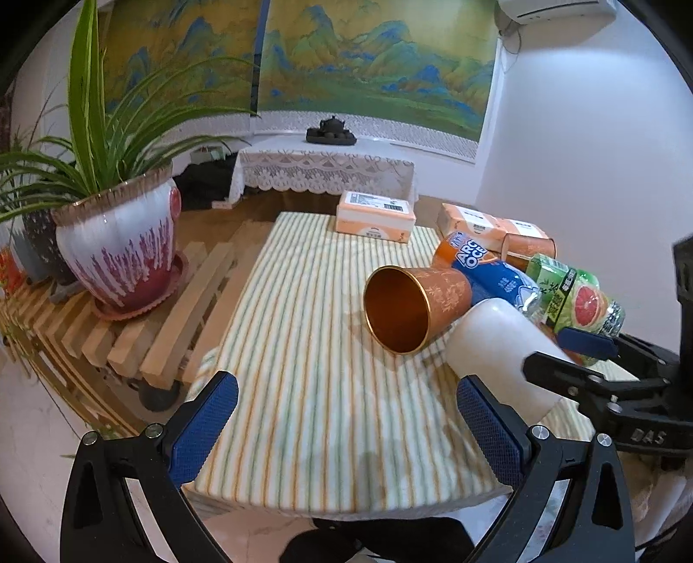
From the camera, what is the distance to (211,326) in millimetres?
250

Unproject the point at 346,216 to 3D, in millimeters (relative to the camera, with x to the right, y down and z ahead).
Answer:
(-3, -113, 373)

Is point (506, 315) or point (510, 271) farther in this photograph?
point (510, 271)

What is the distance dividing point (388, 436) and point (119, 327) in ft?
1.000

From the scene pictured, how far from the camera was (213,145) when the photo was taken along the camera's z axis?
1.395 metres

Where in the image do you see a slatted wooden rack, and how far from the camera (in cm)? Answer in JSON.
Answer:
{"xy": [164, 325], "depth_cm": 24.0}

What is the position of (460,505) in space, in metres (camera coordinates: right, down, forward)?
(0.082, 0.153, 0.136)

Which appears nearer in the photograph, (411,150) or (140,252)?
(140,252)

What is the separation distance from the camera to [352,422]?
17.1 cm

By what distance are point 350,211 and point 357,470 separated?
32.2 cm

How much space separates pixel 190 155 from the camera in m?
1.398

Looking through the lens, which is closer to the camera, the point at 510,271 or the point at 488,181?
the point at 510,271

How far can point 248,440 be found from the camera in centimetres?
14.9

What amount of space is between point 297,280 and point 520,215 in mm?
1461

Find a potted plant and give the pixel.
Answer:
[116,242]

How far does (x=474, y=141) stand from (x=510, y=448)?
1.940 metres

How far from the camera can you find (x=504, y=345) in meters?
0.159

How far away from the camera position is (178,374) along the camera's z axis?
215mm

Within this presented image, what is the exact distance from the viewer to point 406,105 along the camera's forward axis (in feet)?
4.345
